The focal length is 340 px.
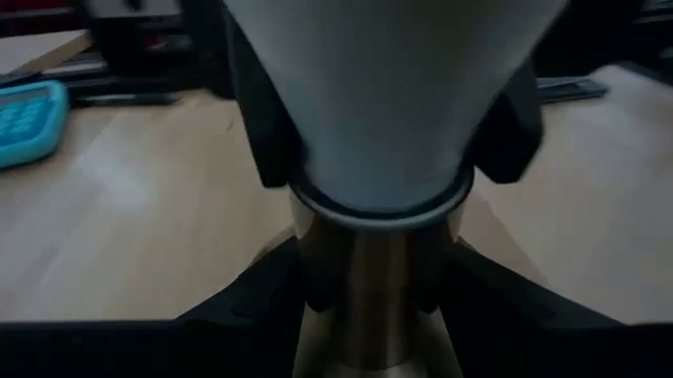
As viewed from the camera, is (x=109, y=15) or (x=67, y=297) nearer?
(x=109, y=15)

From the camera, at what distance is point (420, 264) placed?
72 mm

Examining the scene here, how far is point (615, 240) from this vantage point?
17.5 cm

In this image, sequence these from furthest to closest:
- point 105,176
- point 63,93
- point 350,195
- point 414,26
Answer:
point 63,93 > point 105,176 > point 350,195 > point 414,26

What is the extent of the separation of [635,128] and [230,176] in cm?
31.2

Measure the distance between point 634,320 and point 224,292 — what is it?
0.167 meters

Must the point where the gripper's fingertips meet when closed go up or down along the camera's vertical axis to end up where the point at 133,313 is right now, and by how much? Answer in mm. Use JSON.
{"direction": "down", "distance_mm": 39}

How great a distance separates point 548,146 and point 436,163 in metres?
0.242

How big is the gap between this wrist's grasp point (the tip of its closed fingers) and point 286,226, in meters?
0.102

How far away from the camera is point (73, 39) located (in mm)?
644

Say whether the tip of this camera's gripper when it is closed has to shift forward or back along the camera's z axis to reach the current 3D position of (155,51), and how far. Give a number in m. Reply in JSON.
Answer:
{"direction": "forward", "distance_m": 0.023}

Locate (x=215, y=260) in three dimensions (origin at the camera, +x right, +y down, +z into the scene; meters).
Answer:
(-0.067, 0.037, 0.184)

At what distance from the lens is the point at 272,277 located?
0.074 m

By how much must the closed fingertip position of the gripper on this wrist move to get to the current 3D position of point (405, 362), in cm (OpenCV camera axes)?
(1.2, 3.8, 0.4)

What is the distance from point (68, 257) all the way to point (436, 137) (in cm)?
22.7

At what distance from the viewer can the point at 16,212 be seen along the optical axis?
9.08 inches

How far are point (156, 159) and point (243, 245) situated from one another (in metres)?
0.139

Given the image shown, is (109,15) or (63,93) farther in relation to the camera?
(63,93)

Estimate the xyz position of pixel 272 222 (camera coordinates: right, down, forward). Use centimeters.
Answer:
(-4.0, 1.8, 20.6)

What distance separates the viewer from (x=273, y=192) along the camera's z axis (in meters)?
0.230

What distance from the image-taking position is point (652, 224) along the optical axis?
0.600ft

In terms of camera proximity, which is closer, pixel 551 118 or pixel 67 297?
pixel 67 297

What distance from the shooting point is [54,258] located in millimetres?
194

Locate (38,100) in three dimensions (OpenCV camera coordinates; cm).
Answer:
(-29.8, -9.1, 33.3)

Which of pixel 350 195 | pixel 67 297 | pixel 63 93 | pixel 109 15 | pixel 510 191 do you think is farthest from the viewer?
pixel 63 93

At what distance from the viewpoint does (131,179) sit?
0.836 ft
